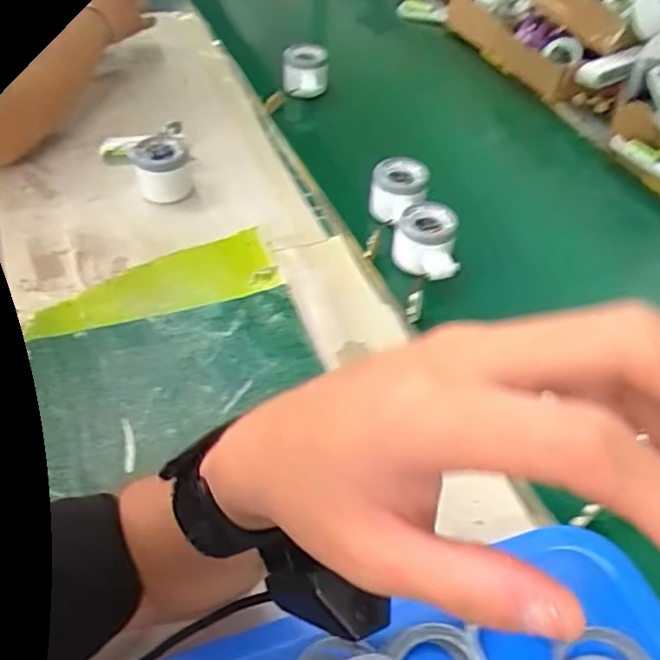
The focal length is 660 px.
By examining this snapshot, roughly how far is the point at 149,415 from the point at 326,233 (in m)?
0.280

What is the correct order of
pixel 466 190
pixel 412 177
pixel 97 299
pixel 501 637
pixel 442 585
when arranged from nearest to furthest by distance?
1. pixel 442 585
2. pixel 501 637
3. pixel 97 299
4. pixel 412 177
5. pixel 466 190

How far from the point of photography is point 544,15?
3.183 ft

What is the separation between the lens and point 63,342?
57.8 centimetres

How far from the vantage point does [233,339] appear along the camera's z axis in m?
0.589

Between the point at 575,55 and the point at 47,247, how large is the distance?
74.0 cm

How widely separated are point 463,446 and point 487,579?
1.23 inches

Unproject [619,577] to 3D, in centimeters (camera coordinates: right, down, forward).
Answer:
(18.3, 15.6, 41.8)

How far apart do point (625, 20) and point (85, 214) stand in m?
0.731

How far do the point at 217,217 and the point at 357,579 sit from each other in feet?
1.971

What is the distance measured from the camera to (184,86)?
982 millimetres

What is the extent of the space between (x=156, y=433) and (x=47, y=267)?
8.91 inches

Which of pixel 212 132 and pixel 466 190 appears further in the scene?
pixel 466 190

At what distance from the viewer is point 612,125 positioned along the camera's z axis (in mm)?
857

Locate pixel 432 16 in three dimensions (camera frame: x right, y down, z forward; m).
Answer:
(0.174, -0.531, 1.121)

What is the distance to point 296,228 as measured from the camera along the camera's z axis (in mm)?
698

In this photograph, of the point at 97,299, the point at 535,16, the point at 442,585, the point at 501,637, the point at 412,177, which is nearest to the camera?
the point at 442,585

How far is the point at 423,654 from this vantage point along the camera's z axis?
1.330 ft

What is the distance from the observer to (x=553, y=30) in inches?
37.29

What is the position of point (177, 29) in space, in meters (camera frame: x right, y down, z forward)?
(-0.228, -0.448, 0.990)

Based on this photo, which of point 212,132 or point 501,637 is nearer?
point 501,637

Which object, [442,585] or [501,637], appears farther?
[501,637]

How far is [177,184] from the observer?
2.495 ft
